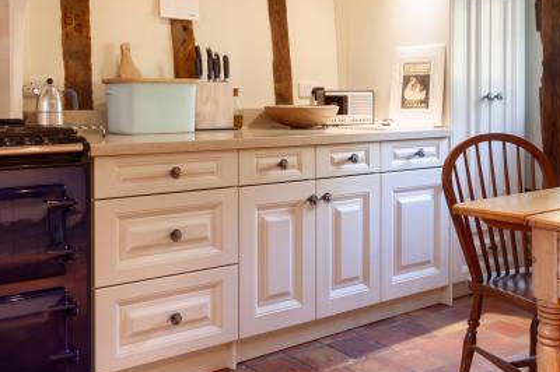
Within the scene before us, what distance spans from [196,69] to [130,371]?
5.04 ft

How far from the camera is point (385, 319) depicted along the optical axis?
3.32 m

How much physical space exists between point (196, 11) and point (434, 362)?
198 cm

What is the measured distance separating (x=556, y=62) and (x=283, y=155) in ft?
4.40

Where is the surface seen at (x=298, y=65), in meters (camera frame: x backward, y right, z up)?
(-3.78, 0.10, 0.72)

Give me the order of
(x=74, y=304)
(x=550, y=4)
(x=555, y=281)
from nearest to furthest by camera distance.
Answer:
(x=555, y=281) → (x=74, y=304) → (x=550, y=4)

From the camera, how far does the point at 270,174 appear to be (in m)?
2.63

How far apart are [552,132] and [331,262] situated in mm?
1186

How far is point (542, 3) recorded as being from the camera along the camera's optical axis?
119 inches

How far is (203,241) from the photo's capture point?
2447 millimetres

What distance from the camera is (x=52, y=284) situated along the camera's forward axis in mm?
2030

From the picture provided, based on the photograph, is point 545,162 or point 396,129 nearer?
point 545,162

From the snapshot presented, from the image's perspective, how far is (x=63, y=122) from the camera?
2.71 m

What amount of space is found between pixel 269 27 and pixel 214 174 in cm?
147

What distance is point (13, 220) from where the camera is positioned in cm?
190

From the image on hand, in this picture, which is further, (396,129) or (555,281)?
(396,129)

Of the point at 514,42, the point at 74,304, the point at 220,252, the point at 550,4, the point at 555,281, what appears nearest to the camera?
the point at 555,281

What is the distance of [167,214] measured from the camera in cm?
232

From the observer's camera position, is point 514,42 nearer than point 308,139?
No

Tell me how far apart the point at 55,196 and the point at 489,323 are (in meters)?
2.27

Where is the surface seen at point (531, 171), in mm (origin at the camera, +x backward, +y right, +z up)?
(-3709, 1317, 100)

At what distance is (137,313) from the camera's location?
7.49 ft

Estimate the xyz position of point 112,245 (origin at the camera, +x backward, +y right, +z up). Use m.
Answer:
(-2.18, -0.59, -0.21)
